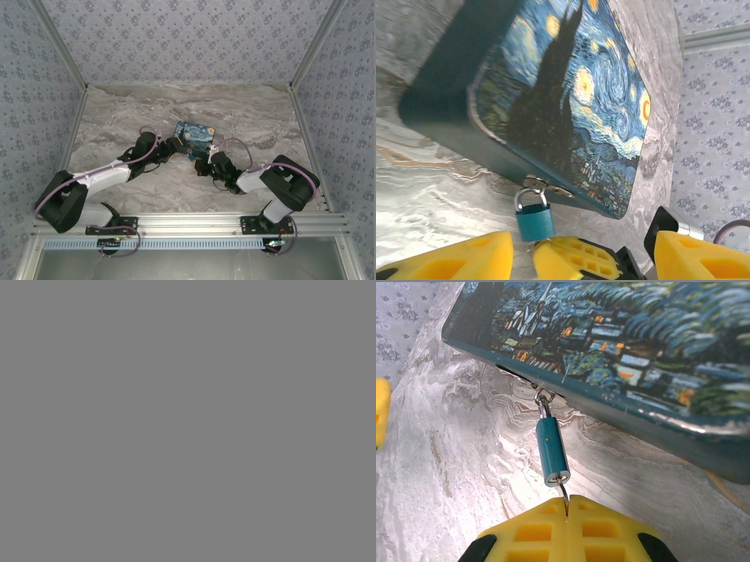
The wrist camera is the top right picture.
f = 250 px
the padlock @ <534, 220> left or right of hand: left
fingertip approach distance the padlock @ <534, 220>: 64 mm
